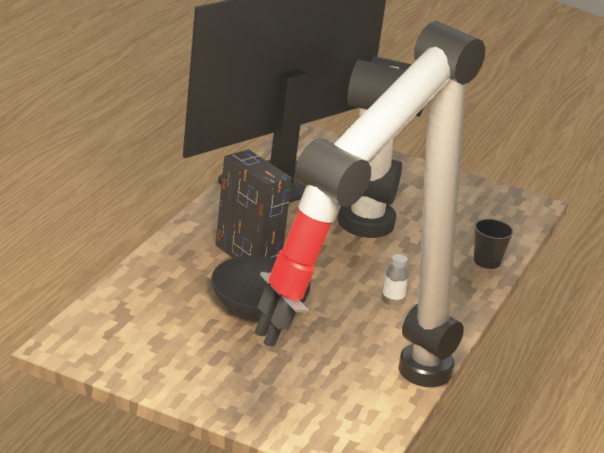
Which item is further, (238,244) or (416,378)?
(238,244)

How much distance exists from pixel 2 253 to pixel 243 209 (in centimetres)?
147.6

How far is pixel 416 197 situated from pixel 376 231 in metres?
0.230

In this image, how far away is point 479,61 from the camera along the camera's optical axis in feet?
7.715

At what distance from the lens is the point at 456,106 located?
238.4cm

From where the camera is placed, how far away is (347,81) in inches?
131.25

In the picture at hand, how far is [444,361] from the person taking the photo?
272.9 cm

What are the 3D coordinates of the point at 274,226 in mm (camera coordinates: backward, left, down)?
(-2946, 55, 1)

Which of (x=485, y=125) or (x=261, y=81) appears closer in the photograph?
(x=261, y=81)

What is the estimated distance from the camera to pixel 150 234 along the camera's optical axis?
173.84 inches

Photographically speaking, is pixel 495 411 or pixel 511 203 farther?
pixel 495 411

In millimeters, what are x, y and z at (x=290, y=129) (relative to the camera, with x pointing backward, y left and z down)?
(-3232, 26, -212)

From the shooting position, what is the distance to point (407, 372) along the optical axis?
2714 millimetres

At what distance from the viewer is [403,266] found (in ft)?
9.542

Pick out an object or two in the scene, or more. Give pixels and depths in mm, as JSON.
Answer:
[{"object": "monitor", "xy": [274, 71], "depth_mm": 3154}, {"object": "box", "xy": [252, 206], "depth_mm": 2931}]

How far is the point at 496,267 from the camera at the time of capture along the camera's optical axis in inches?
122.66

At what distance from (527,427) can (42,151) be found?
6.205 feet

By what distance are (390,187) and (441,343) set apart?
0.537 meters
